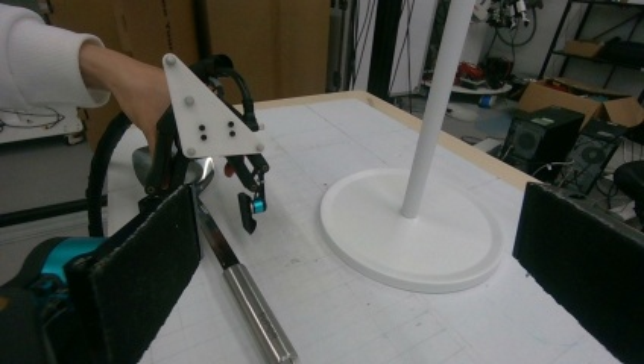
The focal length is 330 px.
Query: Estimate depth: pixel (492, 114). Measure in m. A rough figure will do. Number only.
Result: 2.7
Query: Please report the distance between the lens and the utensil @ (254, 311). Measure in m. A rough figure will do. Number only.
Result: 0.3
Query: Quick sanity check: pixel (354, 225) more than 0.74 m out from the camera? Write 1 for yes and 0 for no.
Result: 0
